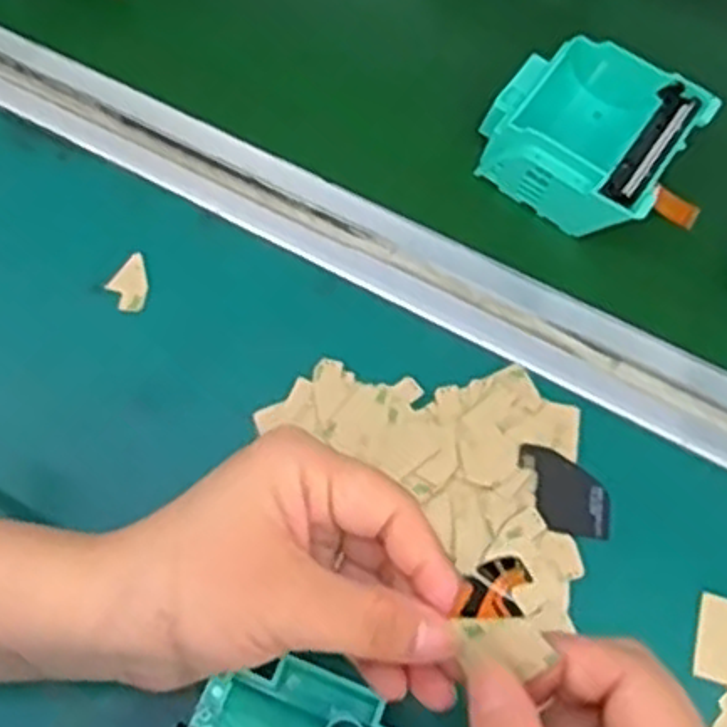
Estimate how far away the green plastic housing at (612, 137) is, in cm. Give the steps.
Endpoints: (640, 58), (535, 215)
True span: about 8.3 cm
Apparent span = sqrt((640 - 535)^2 + (215 - 58)^2) = 189 px
Focal length: about 960 px
Depth = focal length * true span / apparent span = 960 * 8.3 / 189 = 42.2 cm
